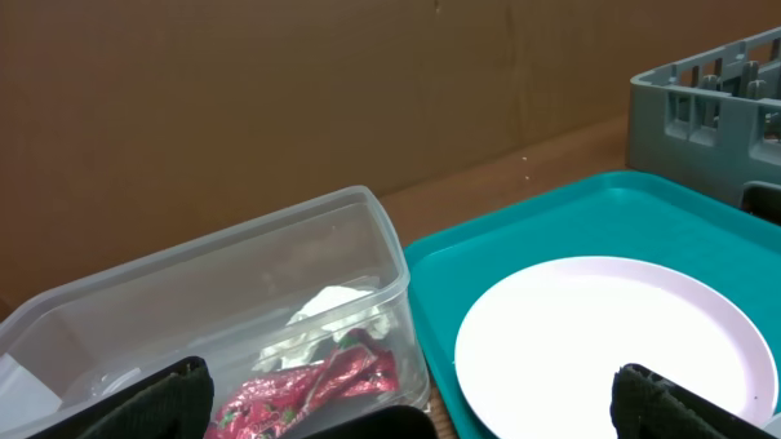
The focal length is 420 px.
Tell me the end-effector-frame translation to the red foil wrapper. 9.7 centimetres left / 16.2 centimetres down / 13.9 centimetres forward
